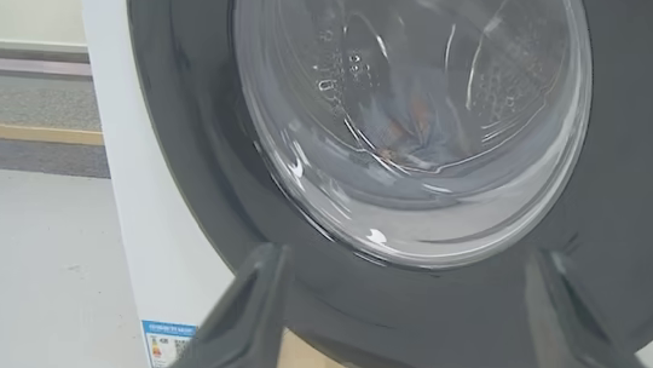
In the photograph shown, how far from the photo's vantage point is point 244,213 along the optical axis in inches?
22.26

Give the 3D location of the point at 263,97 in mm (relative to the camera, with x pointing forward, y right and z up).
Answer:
(550, -54, 77)

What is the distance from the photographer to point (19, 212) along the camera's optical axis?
1.246 meters

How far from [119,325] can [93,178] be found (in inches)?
20.75

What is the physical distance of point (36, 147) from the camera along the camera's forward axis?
55.19 inches

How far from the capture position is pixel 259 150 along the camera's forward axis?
552mm

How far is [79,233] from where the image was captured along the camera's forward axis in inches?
46.08

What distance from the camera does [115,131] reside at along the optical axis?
23.77 inches

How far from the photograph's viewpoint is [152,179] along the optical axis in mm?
618

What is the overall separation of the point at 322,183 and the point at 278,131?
0.062 metres

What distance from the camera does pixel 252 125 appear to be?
547mm

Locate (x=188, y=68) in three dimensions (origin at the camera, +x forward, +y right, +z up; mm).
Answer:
(526, -113, 97)

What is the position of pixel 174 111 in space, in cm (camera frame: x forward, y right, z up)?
(54.2, -12.8, 6.1)

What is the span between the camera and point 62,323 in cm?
93.3
